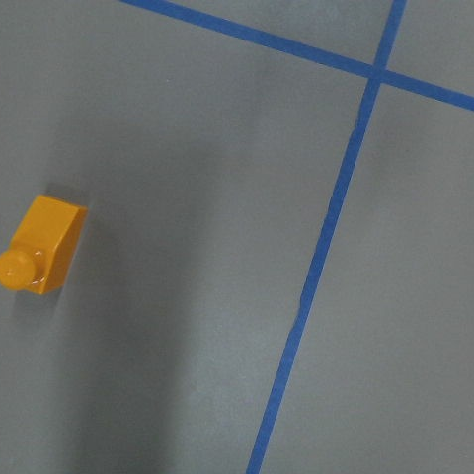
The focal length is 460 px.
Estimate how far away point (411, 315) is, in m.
0.36
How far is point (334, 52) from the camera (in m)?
0.34
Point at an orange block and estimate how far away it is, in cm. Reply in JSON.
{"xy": [35, 262], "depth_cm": 29.8}
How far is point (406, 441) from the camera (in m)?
0.36
